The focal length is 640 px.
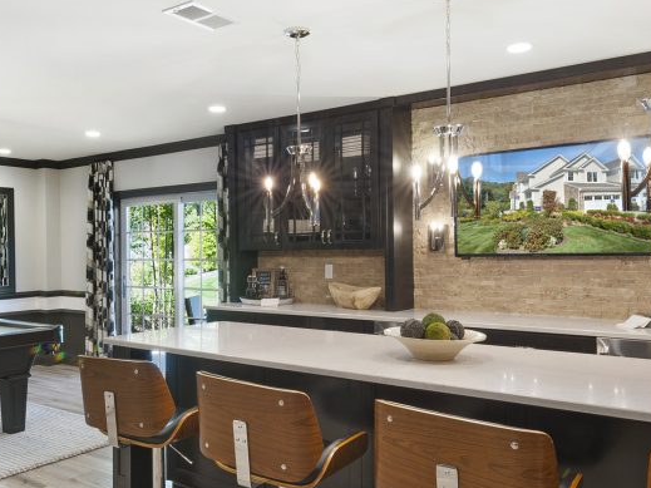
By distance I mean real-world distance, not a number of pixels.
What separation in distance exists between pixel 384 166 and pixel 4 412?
141 inches

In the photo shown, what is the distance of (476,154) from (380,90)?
870 millimetres

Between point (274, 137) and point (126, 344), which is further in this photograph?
point (274, 137)

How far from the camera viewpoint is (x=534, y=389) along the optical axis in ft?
7.10

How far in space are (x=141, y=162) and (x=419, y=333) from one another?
537 centimetres

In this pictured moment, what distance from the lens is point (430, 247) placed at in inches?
206

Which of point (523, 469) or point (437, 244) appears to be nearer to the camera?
point (523, 469)

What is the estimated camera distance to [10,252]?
25.0 ft

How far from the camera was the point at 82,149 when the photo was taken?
23.7 ft

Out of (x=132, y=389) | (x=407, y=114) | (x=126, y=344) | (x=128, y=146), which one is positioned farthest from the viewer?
(x=128, y=146)

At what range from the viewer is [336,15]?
3.34m

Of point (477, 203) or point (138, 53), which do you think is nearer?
point (138, 53)

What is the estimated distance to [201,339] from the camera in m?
3.26

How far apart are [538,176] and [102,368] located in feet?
11.0

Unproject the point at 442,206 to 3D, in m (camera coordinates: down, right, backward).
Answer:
(-0.29, 0.88, -5.14)

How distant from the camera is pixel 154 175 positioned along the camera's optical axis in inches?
280

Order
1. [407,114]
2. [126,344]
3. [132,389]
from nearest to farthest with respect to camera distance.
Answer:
[132,389] < [126,344] < [407,114]

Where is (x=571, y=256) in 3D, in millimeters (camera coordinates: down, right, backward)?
(91, 1689, -4681)

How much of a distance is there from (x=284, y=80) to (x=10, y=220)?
4.84 meters

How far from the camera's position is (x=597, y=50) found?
414 cm

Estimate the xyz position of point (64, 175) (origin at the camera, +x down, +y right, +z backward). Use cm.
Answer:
(-90, -343, -803)

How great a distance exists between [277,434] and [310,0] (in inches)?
80.3

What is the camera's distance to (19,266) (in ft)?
25.2
